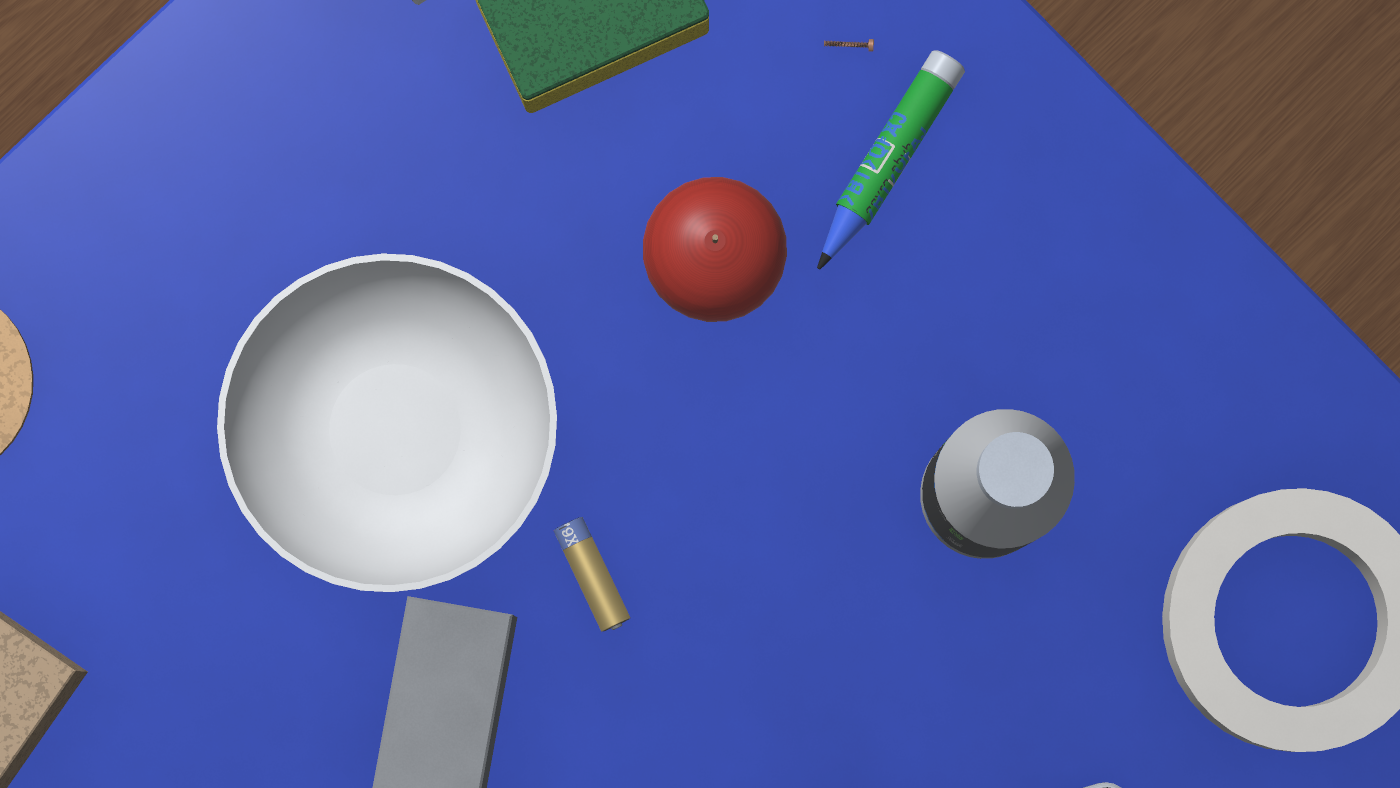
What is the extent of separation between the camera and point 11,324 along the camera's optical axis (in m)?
1.578

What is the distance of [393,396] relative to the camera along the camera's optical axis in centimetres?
157.5

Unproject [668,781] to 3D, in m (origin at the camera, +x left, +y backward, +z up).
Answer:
(0.014, -1.564, -0.171)

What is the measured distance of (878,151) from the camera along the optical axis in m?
1.573

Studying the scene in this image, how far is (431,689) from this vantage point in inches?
60.02

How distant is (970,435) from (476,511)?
0.238 m

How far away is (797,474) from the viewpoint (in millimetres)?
1576

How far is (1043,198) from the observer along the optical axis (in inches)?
62.50

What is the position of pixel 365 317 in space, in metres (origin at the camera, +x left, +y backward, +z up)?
(0.148, -1.570, 0.034)

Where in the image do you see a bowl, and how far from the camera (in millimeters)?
[387,422], 1574 millimeters

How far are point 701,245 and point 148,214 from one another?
0.838 ft

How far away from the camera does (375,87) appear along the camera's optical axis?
1592mm

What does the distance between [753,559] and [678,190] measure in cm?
16.8

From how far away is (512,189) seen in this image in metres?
1.588

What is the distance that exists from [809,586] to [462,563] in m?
0.157
